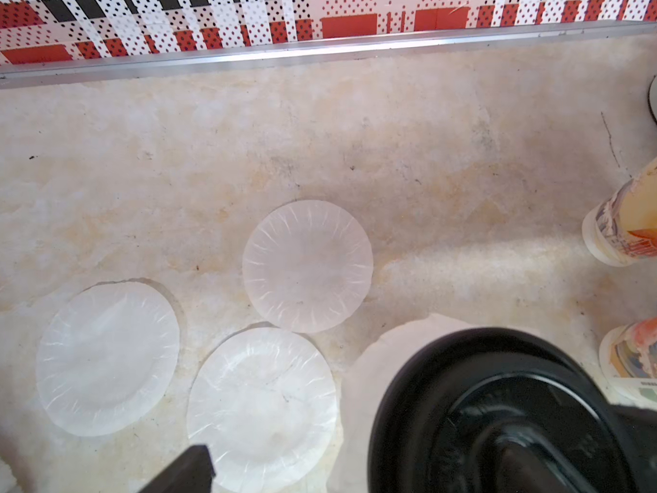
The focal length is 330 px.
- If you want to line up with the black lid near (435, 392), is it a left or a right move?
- right
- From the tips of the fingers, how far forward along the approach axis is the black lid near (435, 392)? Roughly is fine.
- 0.01m
